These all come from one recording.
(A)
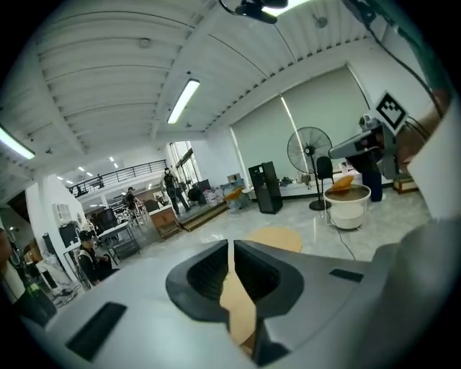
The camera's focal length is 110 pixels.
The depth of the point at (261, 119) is 2.61 m.
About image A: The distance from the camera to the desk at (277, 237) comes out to 0.80 m.
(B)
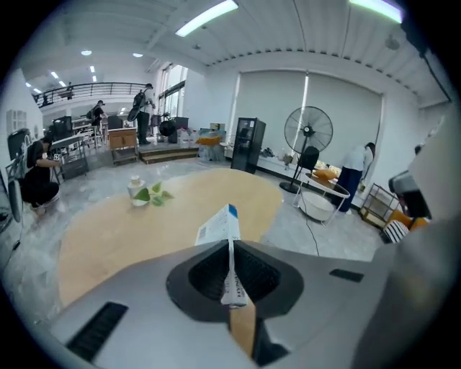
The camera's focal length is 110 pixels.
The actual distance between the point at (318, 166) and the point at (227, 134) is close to 2.49 m.
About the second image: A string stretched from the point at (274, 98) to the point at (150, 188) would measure 3.04 m.
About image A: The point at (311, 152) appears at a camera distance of 1.52 m.
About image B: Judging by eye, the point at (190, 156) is 2.94 m from the camera.
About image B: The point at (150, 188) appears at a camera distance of 0.36 m.
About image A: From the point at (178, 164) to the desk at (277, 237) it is 6.84 m.
